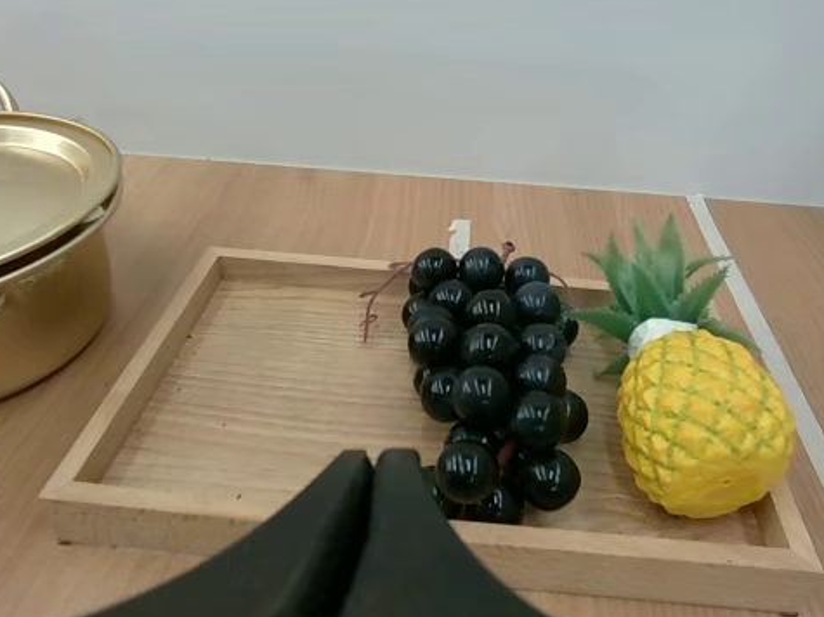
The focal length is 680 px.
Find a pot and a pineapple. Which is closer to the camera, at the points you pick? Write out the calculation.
Pot: pixel (7, 193), depth ≈ 28.6 cm
Pineapple: pixel (705, 418), depth ≈ 21.8 cm
Comparison: 21.8 < 28.6
Closer: pineapple
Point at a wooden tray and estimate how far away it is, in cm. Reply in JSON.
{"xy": [254, 380], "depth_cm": 29.5}
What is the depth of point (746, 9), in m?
0.40
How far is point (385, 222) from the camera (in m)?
0.43
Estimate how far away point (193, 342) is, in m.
0.31
